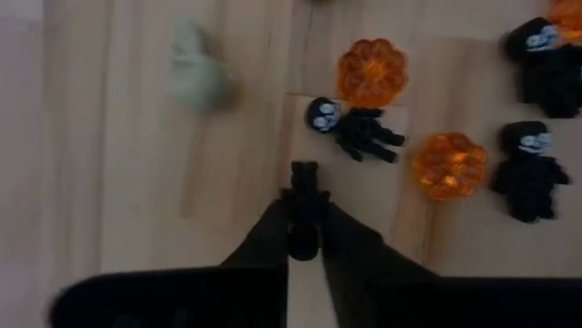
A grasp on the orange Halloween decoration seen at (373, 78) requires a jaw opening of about 0.9 inches.
